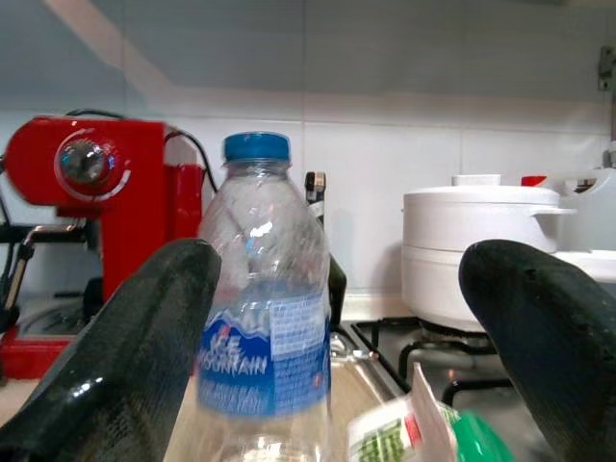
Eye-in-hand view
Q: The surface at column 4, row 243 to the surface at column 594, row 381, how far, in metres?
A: 0.603 m
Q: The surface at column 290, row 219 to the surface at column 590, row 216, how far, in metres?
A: 0.543 m
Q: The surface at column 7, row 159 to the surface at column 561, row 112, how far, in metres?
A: 0.895 m
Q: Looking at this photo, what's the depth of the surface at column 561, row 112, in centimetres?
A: 75.6 cm
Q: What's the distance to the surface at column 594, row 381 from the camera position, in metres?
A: 0.061 m
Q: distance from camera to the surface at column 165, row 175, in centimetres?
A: 41.8 cm
